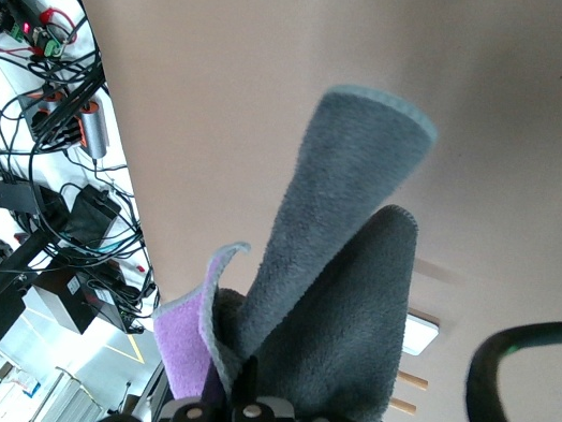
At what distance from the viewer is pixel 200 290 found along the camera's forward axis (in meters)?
0.17

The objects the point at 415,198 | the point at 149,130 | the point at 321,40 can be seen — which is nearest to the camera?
the point at 321,40

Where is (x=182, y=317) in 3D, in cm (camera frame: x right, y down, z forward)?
(-4.1, 4.5, 17.1)

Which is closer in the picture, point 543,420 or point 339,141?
point 339,141

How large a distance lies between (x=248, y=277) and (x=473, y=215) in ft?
1.43

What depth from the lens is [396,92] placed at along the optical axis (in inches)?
17.46

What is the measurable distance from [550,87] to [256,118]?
1.021 feet

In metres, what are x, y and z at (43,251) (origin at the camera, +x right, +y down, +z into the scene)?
(-0.622, 0.107, 1.051)

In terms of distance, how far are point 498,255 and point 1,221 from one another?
45.05 inches

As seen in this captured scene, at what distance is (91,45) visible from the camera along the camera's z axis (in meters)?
0.56

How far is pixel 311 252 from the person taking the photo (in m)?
0.16

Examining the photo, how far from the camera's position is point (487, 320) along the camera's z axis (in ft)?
2.06

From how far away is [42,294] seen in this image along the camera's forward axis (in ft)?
3.55

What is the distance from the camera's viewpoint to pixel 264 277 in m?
0.16

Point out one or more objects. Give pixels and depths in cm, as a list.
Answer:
- towel (345, 265): 18.0 cm

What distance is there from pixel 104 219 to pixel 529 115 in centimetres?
76.2

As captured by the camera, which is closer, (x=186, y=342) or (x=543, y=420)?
(x=186, y=342)

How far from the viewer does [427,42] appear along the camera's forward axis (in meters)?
0.40
